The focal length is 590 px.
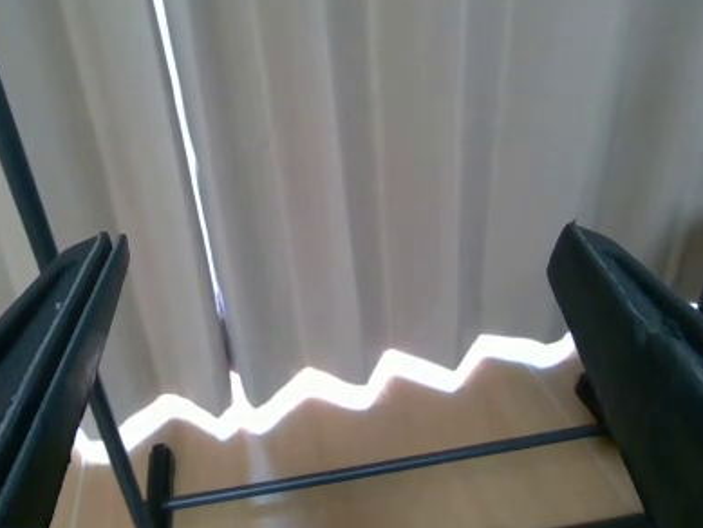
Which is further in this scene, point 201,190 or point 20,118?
point 201,190

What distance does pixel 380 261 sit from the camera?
3.104 ft

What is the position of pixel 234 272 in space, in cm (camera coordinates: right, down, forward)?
(-17.9, 1.2, 87.9)

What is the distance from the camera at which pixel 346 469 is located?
0.903 meters

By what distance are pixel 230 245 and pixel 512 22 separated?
488 mm

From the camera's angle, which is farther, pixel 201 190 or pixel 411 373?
pixel 411 373

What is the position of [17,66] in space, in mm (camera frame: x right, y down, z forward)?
(-397, -235, 664)

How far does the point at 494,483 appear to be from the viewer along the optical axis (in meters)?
0.888

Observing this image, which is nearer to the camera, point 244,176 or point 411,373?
point 244,176

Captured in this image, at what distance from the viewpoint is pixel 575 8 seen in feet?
2.644

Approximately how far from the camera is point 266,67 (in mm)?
765

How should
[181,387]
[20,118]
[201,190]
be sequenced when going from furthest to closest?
[181,387]
[201,190]
[20,118]

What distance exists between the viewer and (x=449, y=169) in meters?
0.867

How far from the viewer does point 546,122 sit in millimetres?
888

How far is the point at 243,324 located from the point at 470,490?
42.3 centimetres

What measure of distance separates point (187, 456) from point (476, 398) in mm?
495

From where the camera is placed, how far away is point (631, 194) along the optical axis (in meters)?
0.979

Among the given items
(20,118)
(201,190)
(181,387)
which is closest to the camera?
(20,118)

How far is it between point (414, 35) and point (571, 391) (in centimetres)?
65.0

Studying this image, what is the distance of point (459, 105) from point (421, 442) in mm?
521

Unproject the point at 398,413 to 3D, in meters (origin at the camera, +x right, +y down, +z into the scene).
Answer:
(0.076, 0.252, 1.004)

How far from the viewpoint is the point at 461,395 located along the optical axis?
104.1 centimetres

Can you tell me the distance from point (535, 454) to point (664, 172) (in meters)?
0.481
